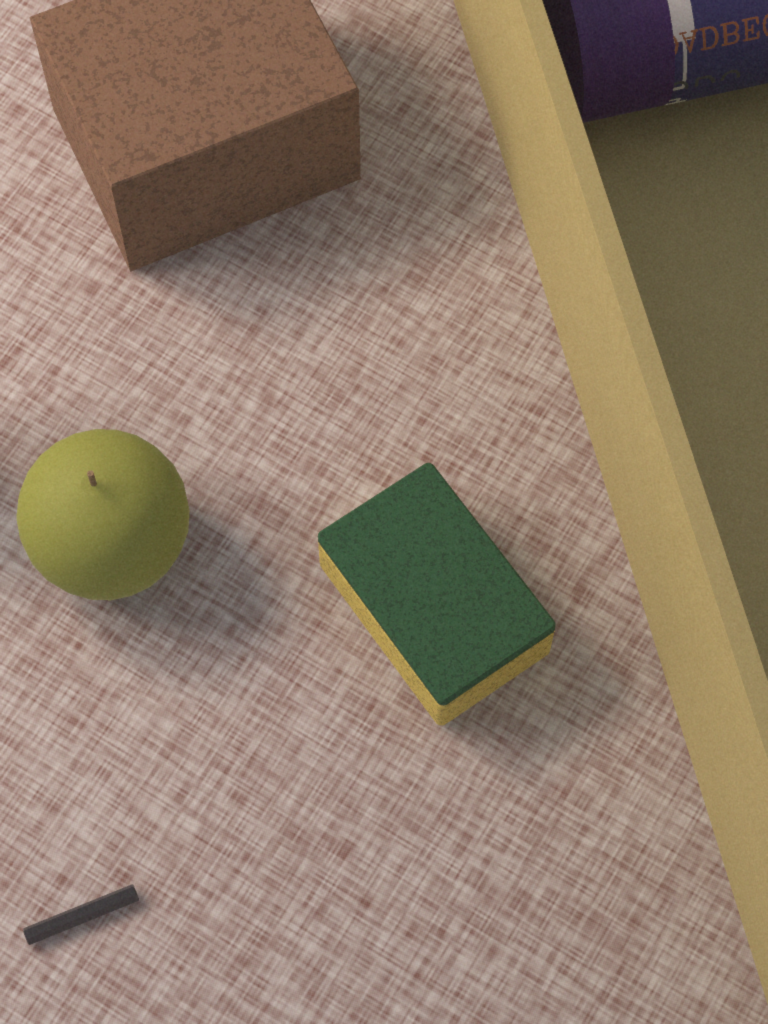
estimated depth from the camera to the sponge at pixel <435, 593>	33.3 inches
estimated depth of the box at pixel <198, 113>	34.8 inches
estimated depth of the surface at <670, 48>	35.7 inches
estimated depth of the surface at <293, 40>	35.3 inches
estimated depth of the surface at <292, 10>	35.5 inches
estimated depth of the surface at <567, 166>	32.7 inches
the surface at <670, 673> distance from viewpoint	33.7 inches
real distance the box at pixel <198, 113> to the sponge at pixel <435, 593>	8.7 inches
